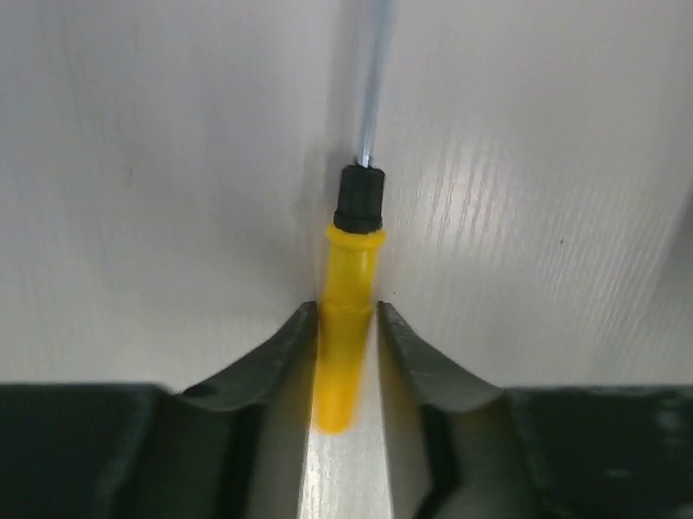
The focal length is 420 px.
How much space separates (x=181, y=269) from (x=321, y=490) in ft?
0.373

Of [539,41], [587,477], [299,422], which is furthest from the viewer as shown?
[539,41]

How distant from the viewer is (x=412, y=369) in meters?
0.087

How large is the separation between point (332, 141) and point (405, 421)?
0.085 m

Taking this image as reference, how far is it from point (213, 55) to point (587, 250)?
13.8cm

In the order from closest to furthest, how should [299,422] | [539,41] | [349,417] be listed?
[299,422], [539,41], [349,417]

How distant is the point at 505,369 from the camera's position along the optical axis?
16.8cm

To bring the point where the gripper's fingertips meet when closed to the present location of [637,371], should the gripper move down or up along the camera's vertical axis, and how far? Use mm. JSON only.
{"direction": "down", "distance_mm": 28}

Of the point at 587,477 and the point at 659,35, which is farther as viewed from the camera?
the point at 659,35

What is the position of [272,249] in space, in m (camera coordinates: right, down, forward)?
(-0.025, -0.004, 0.138)

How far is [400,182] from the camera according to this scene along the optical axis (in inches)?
5.28

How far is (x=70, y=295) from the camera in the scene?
13.6 centimetres

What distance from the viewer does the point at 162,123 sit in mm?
120

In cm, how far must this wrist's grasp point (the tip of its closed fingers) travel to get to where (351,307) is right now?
1.4

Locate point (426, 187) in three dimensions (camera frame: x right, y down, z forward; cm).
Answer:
(2.4, -2.4, 13.6)

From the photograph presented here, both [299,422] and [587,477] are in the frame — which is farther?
[299,422]

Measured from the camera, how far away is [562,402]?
0.034 m

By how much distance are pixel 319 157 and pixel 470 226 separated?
0.182 ft

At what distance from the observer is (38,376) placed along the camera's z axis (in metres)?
0.146

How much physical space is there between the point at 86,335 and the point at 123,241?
38 millimetres

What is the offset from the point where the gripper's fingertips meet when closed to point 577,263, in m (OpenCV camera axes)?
(0.085, -0.018, 0.004)

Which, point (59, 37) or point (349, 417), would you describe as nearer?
point (59, 37)

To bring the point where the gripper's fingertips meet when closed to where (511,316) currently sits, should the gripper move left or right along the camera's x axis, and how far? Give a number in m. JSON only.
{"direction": "right", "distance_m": 0.063}

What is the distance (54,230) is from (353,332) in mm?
98

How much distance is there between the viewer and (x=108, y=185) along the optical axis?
0.125 m

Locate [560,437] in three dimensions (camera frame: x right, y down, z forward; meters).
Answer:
(0.016, 0.013, 0.032)

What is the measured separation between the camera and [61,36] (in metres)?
0.109
